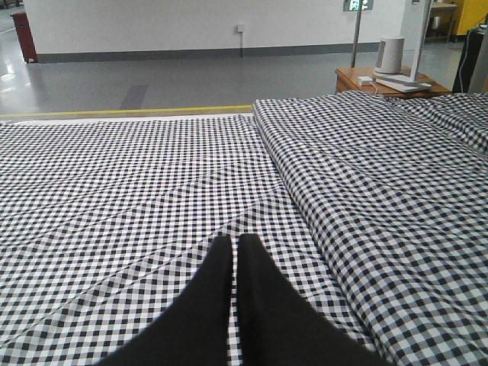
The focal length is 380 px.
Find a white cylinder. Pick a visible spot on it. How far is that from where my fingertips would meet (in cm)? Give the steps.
Where the fingertips would meet: at (236, 260), depth ≈ 12.0 cm
White cylinder: at (390, 52), depth ≈ 190.1 cm
Forward = object depth − fingertip depth = 190.1 − 12.0 = 178.1 cm
Right of the fingertips ≈ 77.6 cm
Down from the fingertips ≈ -59.7 cm
Straight-line distance = √(forward² + right² + down²) = √(178.1² + 77.6² + (-59.7)²) = 203.2 cm
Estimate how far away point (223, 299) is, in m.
0.080
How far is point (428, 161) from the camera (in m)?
0.929
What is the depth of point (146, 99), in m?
3.435
